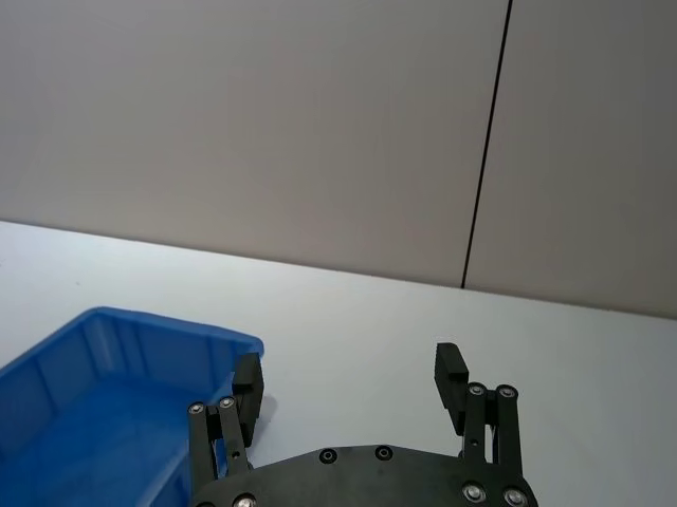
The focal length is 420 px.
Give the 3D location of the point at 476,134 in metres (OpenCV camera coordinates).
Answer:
(0.165, -0.141, 0.489)

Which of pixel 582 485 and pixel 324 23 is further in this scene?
pixel 324 23

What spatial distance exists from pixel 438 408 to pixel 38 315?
18.71 inches

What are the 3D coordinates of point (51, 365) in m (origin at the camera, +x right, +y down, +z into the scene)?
(-0.240, 0.094, 0.346)

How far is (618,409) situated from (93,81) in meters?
0.754

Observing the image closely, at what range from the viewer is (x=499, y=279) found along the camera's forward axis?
1.828 feet

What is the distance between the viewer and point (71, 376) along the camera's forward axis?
368 millimetres

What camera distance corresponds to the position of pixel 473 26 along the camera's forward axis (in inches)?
17.49

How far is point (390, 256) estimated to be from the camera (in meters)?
0.587

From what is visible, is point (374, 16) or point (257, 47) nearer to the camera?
point (374, 16)

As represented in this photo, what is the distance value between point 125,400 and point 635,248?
0.578m

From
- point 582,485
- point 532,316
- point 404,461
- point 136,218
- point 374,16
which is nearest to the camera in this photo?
point 404,461

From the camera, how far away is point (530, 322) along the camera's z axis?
50.2cm

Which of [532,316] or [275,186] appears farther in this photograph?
[275,186]

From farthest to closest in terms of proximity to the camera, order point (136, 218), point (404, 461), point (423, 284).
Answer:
1. point (136, 218)
2. point (423, 284)
3. point (404, 461)

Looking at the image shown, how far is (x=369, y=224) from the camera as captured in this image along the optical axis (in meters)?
0.575

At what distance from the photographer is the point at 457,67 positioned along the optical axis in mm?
465

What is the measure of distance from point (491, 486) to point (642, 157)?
491 mm

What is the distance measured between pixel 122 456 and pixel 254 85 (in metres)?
0.438

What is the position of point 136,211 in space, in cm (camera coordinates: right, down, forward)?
(-32.4, -6.9, 67.3)

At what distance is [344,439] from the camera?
35.1cm

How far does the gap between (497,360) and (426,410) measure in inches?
4.42

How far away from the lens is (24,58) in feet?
1.975
